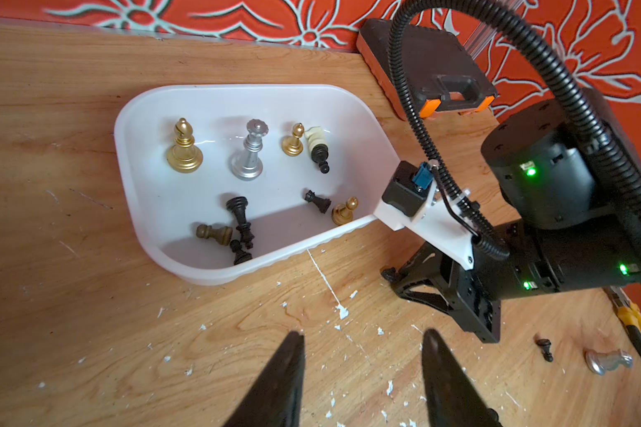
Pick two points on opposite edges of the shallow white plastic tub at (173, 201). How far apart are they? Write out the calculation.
Real size ≈ 25.0 cm
Edges: (129, 210), (370, 111)
Size in pixels = √((370 − 129)² + (210 − 111)²) = 261 px
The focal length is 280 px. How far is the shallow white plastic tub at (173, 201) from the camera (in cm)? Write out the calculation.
Depth = focal length × real size ÷ size in pixels = 280 × 25.0 ÷ 261 = 26.8 cm
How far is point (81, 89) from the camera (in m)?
0.267
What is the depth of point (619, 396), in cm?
39.0
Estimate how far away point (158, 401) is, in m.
0.189
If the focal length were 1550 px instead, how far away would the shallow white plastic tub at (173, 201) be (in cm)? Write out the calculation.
Depth = focal length × real size ÷ size in pixels = 1550 × 25.0 ÷ 261 = 148.5 cm
